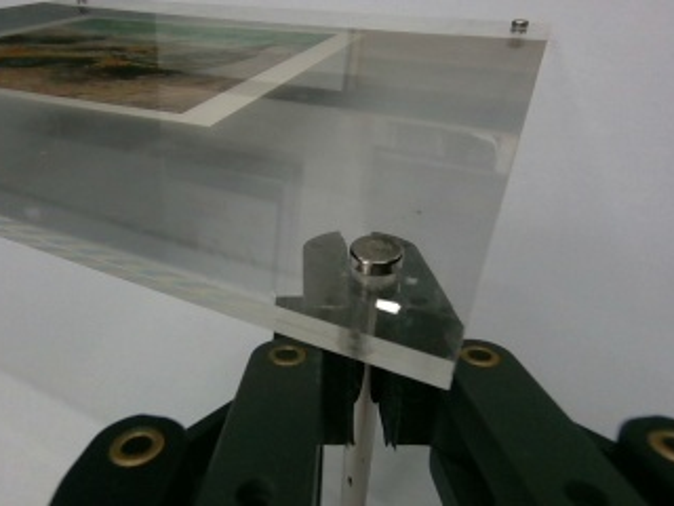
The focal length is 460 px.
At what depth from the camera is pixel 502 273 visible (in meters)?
0.15

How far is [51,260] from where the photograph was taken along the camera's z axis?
17.4 cm

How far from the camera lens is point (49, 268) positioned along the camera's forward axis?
0.560 ft

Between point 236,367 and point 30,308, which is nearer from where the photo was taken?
point 236,367

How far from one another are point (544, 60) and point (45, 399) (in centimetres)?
25.4

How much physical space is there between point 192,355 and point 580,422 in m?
0.11

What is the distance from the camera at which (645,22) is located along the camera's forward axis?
24.0 cm

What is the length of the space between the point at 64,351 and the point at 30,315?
0.078 feet

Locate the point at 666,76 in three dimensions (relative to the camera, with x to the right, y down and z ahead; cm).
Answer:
(14.6, -7.8, 20.9)

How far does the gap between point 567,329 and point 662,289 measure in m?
0.03

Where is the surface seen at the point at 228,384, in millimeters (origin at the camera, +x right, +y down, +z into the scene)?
(-32, 39, 135)

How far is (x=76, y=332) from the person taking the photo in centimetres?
15.2

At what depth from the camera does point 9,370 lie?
0.14m

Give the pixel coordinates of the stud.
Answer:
(375, 256)

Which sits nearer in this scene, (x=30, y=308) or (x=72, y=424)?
(x=72, y=424)

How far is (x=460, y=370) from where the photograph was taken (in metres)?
0.07

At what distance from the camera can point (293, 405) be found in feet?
0.20

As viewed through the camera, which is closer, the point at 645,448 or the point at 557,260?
the point at 645,448
